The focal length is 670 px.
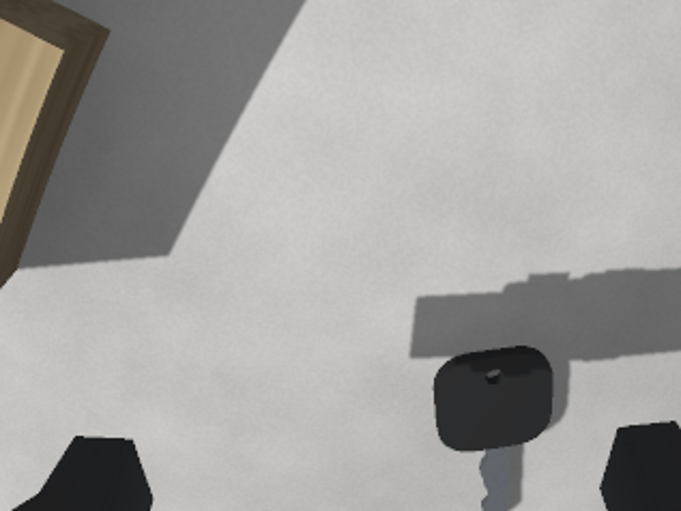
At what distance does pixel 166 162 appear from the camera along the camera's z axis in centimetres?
12.0

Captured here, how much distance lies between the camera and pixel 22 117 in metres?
0.09

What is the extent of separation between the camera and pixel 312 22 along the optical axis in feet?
0.36

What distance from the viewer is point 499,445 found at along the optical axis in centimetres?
14.8

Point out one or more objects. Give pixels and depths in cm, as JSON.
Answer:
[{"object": "key", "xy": [493, 411], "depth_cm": 14.3}]

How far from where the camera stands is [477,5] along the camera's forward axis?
0.354 feet

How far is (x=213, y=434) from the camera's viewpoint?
14.9 centimetres
